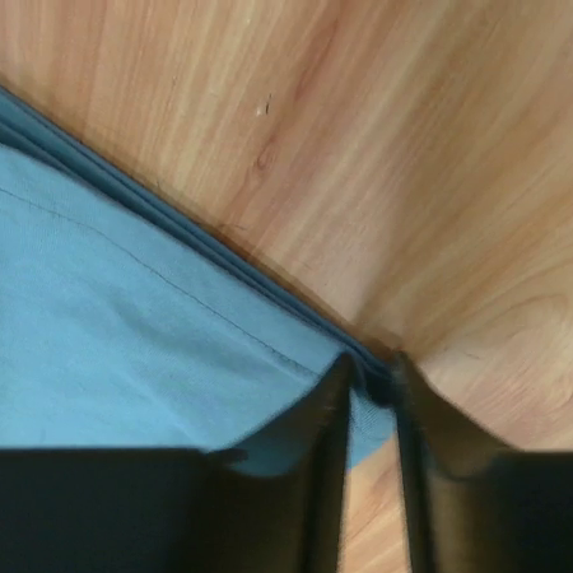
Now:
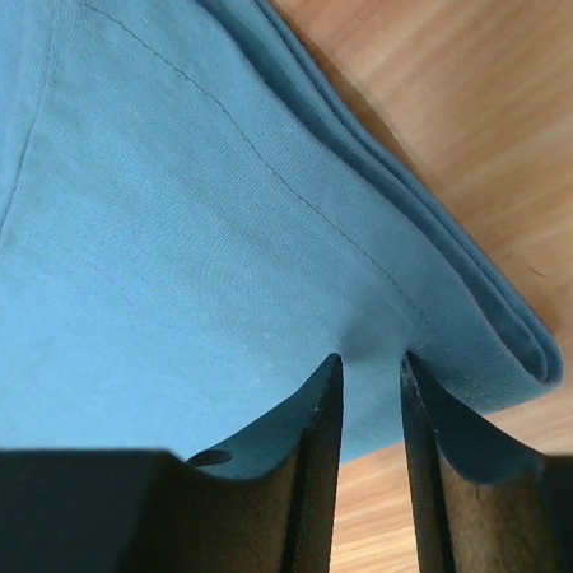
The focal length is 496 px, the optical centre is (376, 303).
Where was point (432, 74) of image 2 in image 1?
[340, 233]
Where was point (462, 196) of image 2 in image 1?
[394, 312]
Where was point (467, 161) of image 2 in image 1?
[388, 287]
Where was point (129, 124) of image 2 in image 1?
[132, 307]
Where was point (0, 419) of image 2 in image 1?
hidden
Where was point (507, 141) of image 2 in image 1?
[412, 268]
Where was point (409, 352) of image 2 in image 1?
moved
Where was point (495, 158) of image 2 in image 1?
[408, 281]
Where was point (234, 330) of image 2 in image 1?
hidden
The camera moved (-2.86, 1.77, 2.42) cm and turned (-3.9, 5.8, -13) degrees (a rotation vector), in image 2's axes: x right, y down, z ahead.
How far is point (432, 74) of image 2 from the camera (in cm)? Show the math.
Same point in image 1: (340, 233)
Lens distortion: small
Without the rotation = (340, 233) rotated by (3.9, -5.8, 13) degrees = (310, 185)
Shift in x = 310 - 432 = -122 px
Pixels from centre = 310 - 376 = -66 px
Depth = (focal length * move right - pixels from centre * move ahead) / shift = (496 * (-2.86) - (-66) * 2.42) / (-122) = (-1418.56 - (-159.72)) / (-122) = -1258.84 / (-122) = 10.3 cm
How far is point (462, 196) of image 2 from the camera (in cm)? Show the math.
Same point in image 1: (394, 312)
Lens distortion: small
Without the rotation = (394, 312) rotated by (3.9, -5.8, 13) degrees = (345, 277)
Shift in x = 345 - 462 = -117 px
Pixels from centre = 345 - 376 = -31 px
Depth = (focal length * move right - pixels from centre * move ahead) / shift = (496 * (-2.86) - (-31) * 2.42) / (-117) = (-1418.56 - (-75.02)) / (-117) = -1343.54 / (-117) = 11.5 cm
